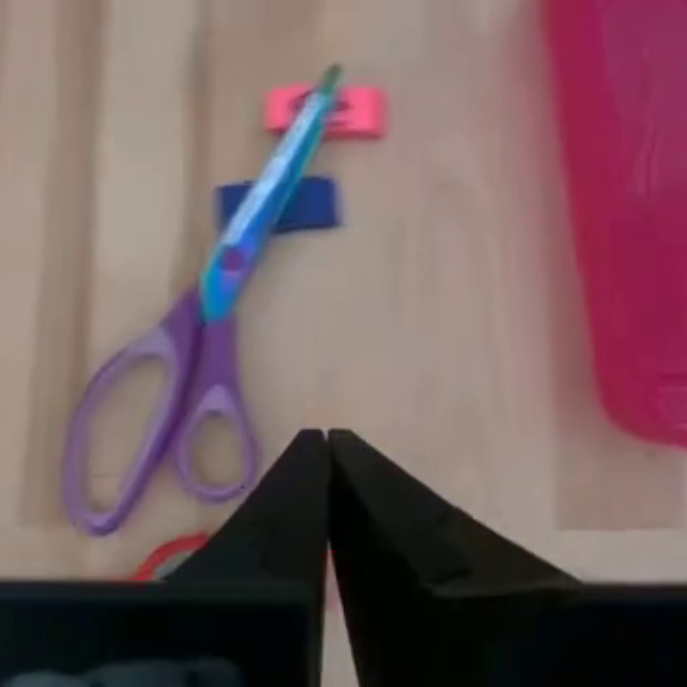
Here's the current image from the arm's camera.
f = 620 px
Query: To drag a cursor across this photo from the purple-handled scissors at (166, 409) to the blue eraser at (312, 205), which way would you move the mouse, right or left?
Result: Right.
Query: Someone behind the camera is looking at the purple-handled scissors at (166, 409). Which way should they turn their head to see the blue eraser at (312, 205), left or right?
Result: Right.
